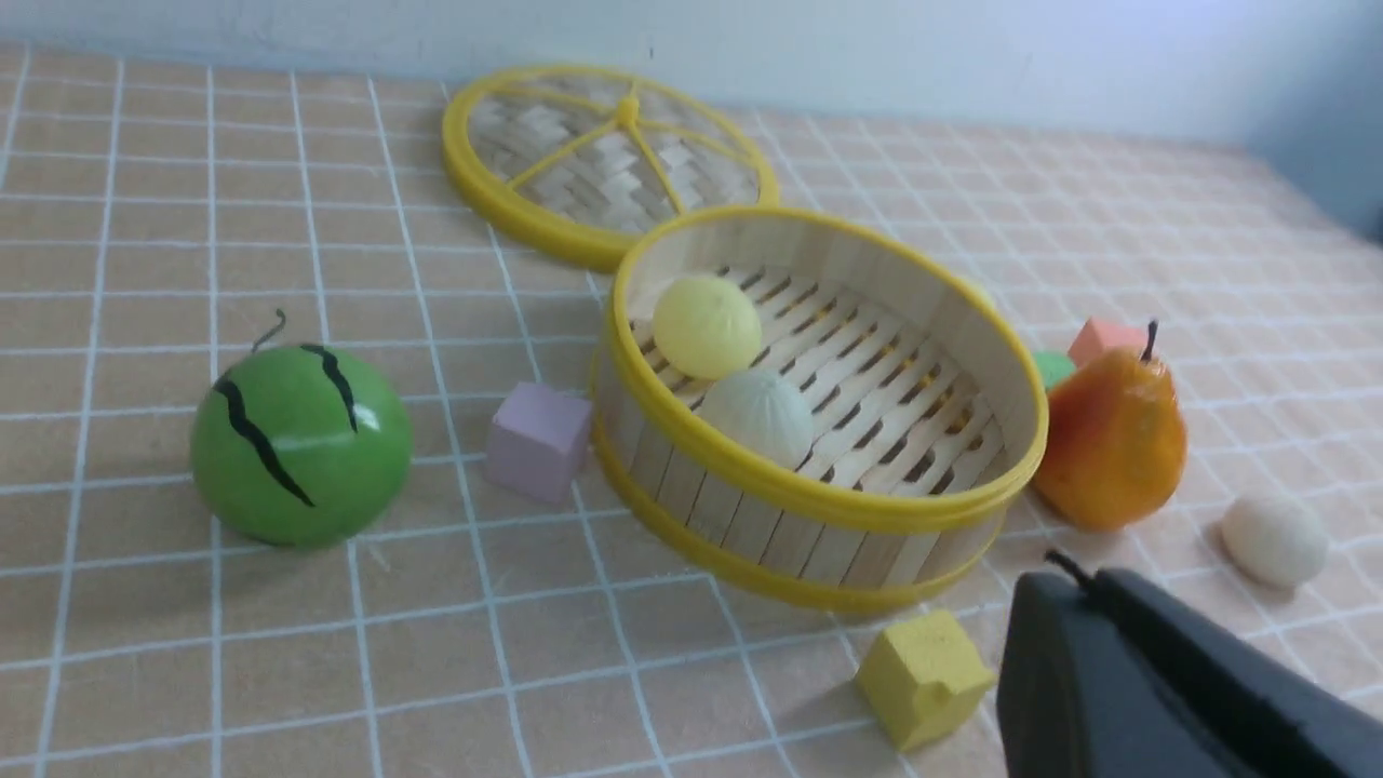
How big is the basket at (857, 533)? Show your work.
True span ~ 18.8 cm
Edges: (605, 327), (1017, 494)
Span in pixels = sqrt((1017 - 605)**2 + (494 - 327)**2) = 445 px
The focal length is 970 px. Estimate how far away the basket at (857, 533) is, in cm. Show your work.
Depth = focal length * true span / span in pixels = 970 * 18.8 / 445 = 41.0 cm
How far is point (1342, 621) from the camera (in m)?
0.490
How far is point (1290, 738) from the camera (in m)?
0.084
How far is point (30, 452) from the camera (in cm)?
37.2
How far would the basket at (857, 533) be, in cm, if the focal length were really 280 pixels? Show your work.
Depth = focal length * true span / span in pixels = 280 * 18.8 / 445 = 11.8 cm
